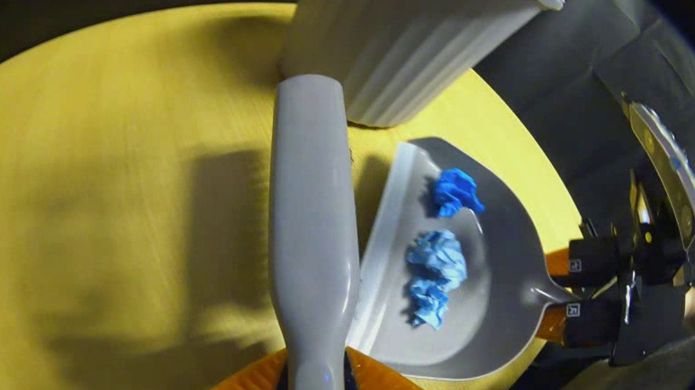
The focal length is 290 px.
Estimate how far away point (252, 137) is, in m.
0.216
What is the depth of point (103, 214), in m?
0.165
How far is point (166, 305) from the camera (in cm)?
16.3
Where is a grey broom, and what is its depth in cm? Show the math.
Position in the image: (311, 237)
Edge pixels: (276, 312), (354, 306)
Size in pixels = √((354 − 276)² + (312 − 306)²) = 78 px
Actual size ≈ 2.6 cm
Depth = focal length × actual size / size in pixels = 290 × 2.6 / 78 = 9.7 cm
